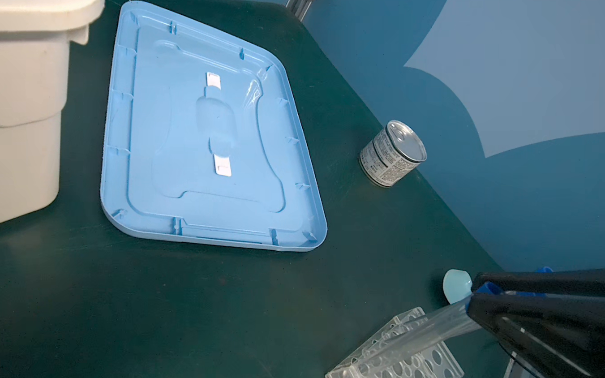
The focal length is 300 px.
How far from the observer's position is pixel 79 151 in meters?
0.25

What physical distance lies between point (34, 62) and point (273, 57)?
409mm

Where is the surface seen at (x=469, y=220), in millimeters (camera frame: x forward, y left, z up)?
(622, -301, -60)

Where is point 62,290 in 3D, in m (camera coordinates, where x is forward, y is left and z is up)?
(0.188, 0.177, -0.069)

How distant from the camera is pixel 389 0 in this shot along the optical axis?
0.64 m

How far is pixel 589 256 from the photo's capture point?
0.55m

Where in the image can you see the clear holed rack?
(383,376)

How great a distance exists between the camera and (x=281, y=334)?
0.27 meters

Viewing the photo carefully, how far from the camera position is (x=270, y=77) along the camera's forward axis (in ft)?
1.59

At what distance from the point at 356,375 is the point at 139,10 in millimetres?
466

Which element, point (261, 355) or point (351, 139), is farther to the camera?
point (351, 139)

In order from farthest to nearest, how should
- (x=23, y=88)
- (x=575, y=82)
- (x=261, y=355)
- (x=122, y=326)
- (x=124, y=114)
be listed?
(x=575, y=82) > (x=124, y=114) > (x=261, y=355) > (x=122, y=326) > (x=23, y=88)

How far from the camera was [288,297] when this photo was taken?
0.981 ft

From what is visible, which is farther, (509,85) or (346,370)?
(509,85)

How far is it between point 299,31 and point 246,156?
395 mm

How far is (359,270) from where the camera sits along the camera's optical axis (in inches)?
14.87

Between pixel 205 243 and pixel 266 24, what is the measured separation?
18.16 inches

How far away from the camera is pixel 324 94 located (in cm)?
57.2
